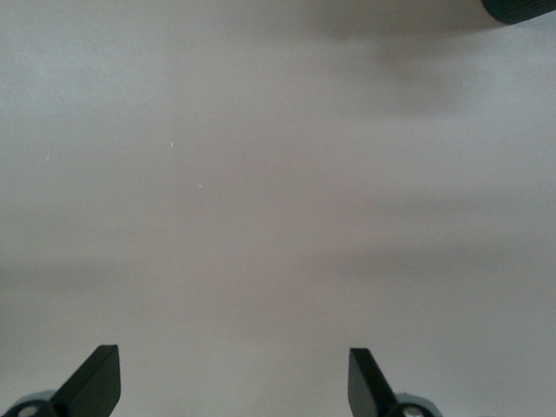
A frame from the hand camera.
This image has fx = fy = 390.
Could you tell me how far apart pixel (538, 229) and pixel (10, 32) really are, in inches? 30.6 inches
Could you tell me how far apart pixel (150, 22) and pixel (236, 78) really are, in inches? 5.1 inches
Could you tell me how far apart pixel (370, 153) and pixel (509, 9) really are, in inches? 9.0 inches
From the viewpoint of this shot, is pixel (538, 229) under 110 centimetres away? yes
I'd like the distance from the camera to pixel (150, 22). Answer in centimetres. 49.6 centimetres
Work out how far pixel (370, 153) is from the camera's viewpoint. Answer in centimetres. 54.8 centimetres
